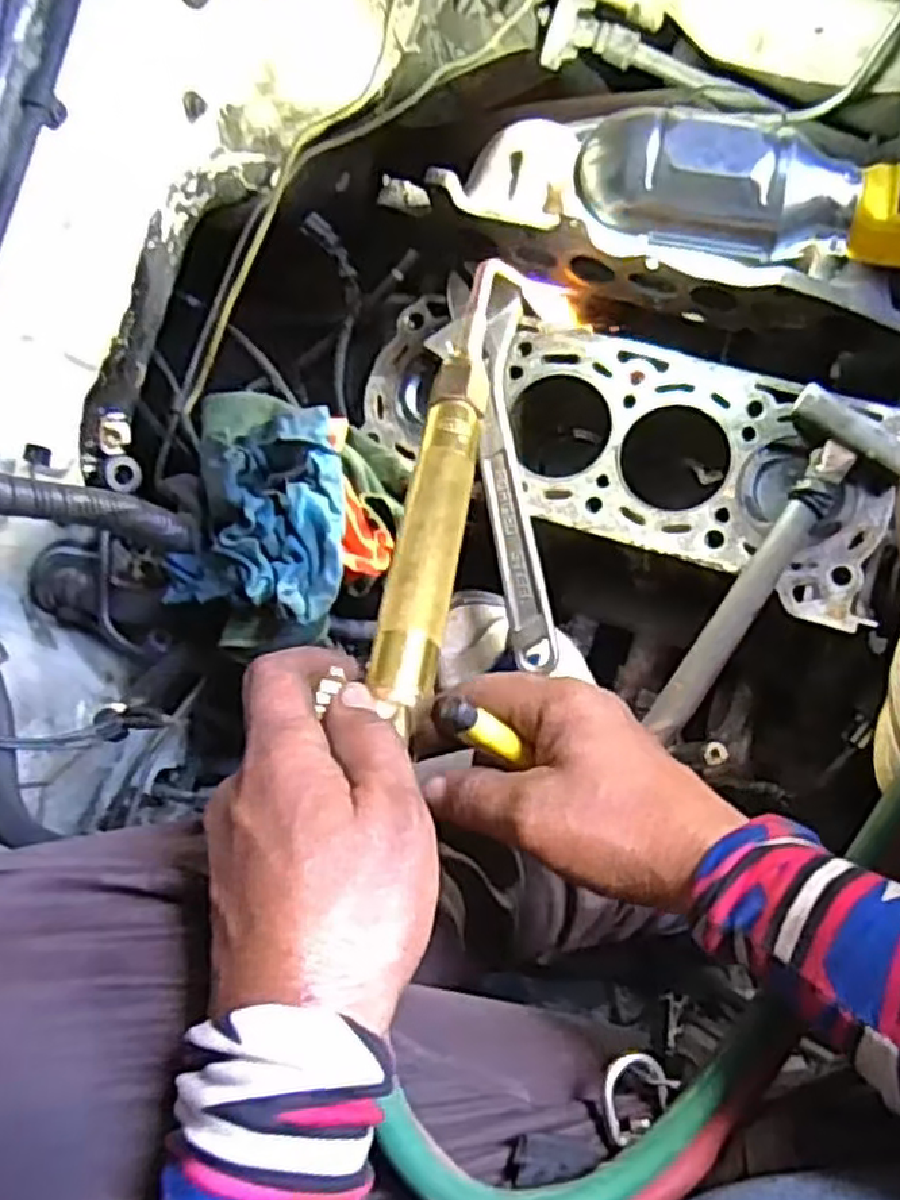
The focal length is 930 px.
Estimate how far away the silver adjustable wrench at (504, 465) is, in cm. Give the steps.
Edges: (492, 262), (532, 671)
Physical size across the line of sight ~ 27.9 cm
Apparent size = sqrt((532 - 492)**2 + (671 - 262)**2) = 411 px
Distance = focal length * physical size / apparent size = 930 * 27.9 / 411 = 63.1 cm
